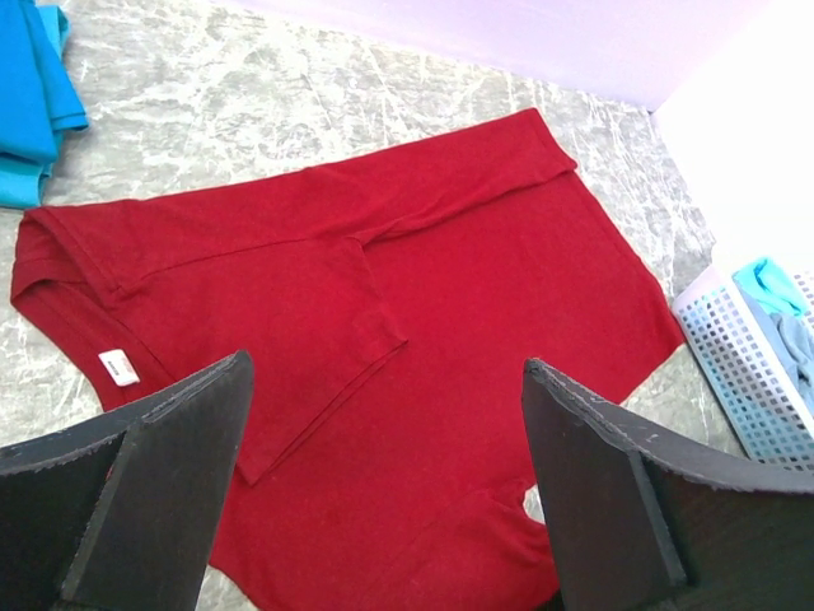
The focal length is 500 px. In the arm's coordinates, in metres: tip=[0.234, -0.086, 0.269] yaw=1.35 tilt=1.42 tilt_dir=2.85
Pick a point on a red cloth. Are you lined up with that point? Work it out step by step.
Red cloth: at (388, 283)
Spot straight below the gripper: (244, 494)
Error right in the image ≈ 0.102 m
Error up in the image ≈ 0.203 m
Image right, in the arm's axes = (cos(yaw), sin(yaw)) = (cos(1.35), sin(1.35)) = (0.219, 0.976)
Image up, in the arm's axes = (-sin(yaw), cos(yaw)) = (-0.976, 0.219)
Move = error right · image right + error up · image up = 0.102 · (0.219, 0.976) + 0.203 · (-0.976, 0.219) = (-0.176, 0.144) m
New position = tip + move = (0.234, -0.086) + (-0.176, 0.144) = (0.058, 0.058) m
Distance to move = √((-0.176)² + 0.144²) = 0.227 m
Lined up (within 0.02 m)? 0.227 ≥ 0.02, so no
